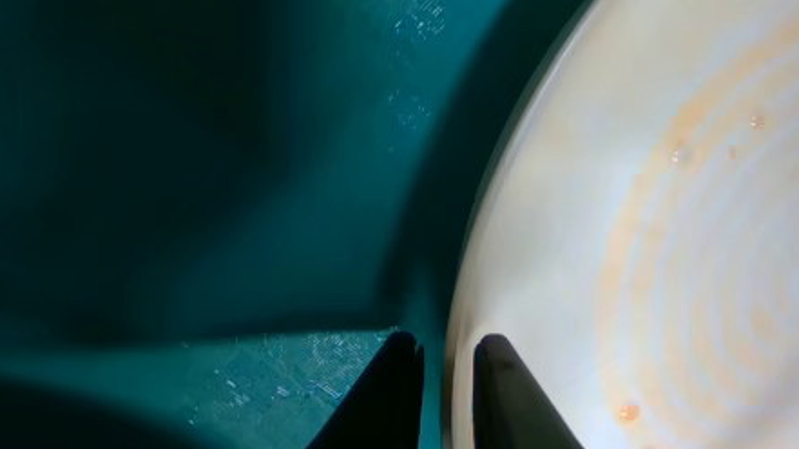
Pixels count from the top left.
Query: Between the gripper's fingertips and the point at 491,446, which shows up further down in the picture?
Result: the point at 491,446
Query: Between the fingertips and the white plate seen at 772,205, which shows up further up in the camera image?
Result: the white plate seen at 772,205
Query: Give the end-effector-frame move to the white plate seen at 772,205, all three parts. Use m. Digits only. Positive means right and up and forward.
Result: +0.065, +0.012, +0.028
